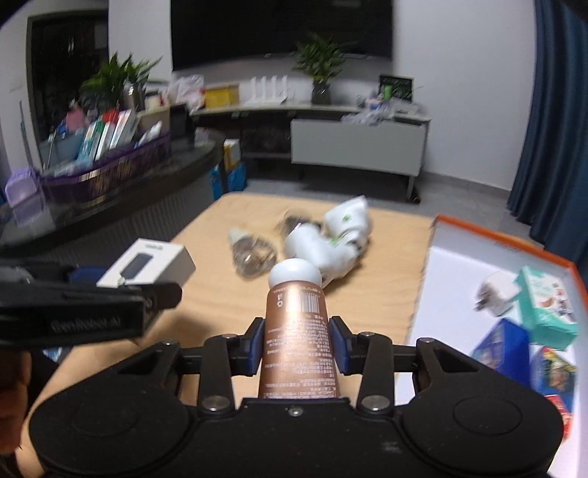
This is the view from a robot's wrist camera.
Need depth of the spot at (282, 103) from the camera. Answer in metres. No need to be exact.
about 1.3m
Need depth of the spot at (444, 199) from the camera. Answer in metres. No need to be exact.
about 1.4m
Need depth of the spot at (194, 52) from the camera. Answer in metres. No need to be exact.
about 1.3m
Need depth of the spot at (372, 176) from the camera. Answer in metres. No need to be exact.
about 1.6m
